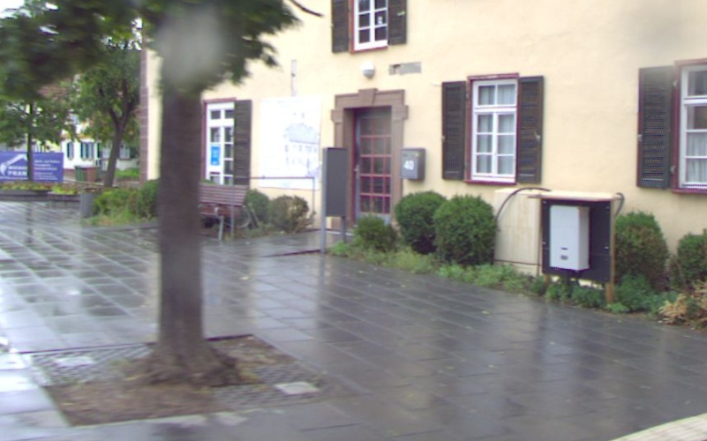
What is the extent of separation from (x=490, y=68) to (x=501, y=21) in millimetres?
691

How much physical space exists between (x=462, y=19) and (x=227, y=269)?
5524 millimetres

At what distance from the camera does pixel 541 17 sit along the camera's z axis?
12699mm

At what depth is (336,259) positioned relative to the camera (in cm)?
1345

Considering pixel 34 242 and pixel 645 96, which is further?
pixel 34 242

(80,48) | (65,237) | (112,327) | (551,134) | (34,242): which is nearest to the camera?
(80,48)

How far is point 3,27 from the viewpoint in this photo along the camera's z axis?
5059mm

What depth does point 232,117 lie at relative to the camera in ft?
62.5

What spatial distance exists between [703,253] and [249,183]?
34.1ft

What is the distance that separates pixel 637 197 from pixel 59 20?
880 centimetres

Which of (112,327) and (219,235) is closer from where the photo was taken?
(112,327)

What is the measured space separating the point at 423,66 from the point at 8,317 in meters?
8.56

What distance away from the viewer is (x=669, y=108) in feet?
36.7

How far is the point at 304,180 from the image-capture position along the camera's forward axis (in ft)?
55.7

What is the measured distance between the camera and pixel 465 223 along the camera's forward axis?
1253cm

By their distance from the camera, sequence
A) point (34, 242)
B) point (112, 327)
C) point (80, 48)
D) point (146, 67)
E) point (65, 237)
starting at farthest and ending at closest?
point (146, 67), point (65, 237), point (34, 242), point (112, 327), point (80, 48)

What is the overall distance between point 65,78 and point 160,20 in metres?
1.08

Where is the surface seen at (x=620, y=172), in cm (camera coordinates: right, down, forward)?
(354, -63, 1188)

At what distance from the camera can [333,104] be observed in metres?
16.3

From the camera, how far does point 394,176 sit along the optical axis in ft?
49.3

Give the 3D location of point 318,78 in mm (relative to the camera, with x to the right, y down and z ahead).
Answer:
(-696, -2623, 16627)

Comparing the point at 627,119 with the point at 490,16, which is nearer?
the point at 627,119

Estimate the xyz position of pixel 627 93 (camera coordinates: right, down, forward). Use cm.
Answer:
(359, -161, 1172)
